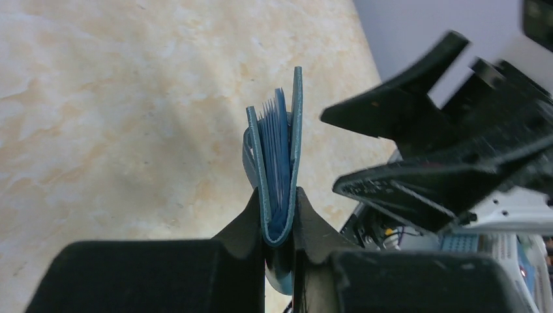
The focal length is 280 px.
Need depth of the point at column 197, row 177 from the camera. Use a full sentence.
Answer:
In this image, the depth of the point at column 197, row 177 is roughly 28.1 centimetres.
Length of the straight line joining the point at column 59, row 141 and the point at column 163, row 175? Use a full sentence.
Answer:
distance from the point at column 59, row 141 to the point at column 163, row 175 is roughly 8.1 centimetres
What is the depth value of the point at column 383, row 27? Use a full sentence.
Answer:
The estimated depth of the point at column 383, row 27 from the camera is 67.4 centimetres.
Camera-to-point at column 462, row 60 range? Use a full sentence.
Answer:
The point at column 462, row 60 has a depth from the camera of 61.6 centimetres.
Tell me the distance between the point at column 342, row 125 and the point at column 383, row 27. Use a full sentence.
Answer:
The straight-line distance between the point at column 342, row 125 and the point at column 383, row 27 is 54.6 centimetres.
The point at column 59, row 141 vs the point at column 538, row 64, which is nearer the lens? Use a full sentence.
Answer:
Of the point at column 538, row 64 and the point at column 59, row 141, the one nearer the lens is the point at column 538, row 64.
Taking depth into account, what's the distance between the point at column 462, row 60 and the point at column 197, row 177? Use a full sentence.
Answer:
As the crow flies, the point at column 462, row 60 to the point at column 197, row 177 is 63.2 centimetres.
